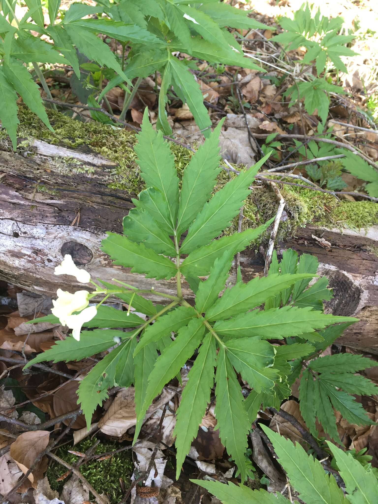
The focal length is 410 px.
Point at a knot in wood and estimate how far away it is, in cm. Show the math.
Location: (77, 252)
Edge pixels: (62, 245), (91, 260)
Apparent span = sqrt((91 - 62)**2 + (260 - 245)**2) = 33 px
Actual span ~ 2.8 cm
Depth = focal length * actual span / apparent span = 410 * 2.8 / 33 = 34.8 cm
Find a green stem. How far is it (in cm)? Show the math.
Location: (148, 291)
Edge pixels: (112, 279), (180, 300)
Apparent span = sqrt((180 - 112)**2 + (300 - 279)**2) = 71 px
Actual span ~ 4.9 cm
Depth = focal length * actual span / apparent span = 410 * 4.9 / 71 = 28.3 cm
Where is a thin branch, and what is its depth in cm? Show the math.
Location: (275, 226)
Edge pixels: (265, 275), (277, 186)
Apparent span = sqrt((277 - 265)**2 + (275 - 186)**2) = 90 px
Actual span ~ 8.5 cm
Depth = focal length * actual span / apparent span = 410 * 8.5 / 90 = 38.7 cm
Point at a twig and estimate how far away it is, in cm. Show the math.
Location: (112, 117)
Edge pixels: (44, 98), (195, 150)
Apparent span = sqrt((195 - 44)**2 + (150 - 98)**2) = 160 px
Actual span ~ 17.1 cm
Depth = focal length * actual span / apparent span = 410 * 17.1 / 160 = 43.8 cm
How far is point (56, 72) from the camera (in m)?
0.575
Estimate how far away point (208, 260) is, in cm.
28.4
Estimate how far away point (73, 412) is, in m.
0.369
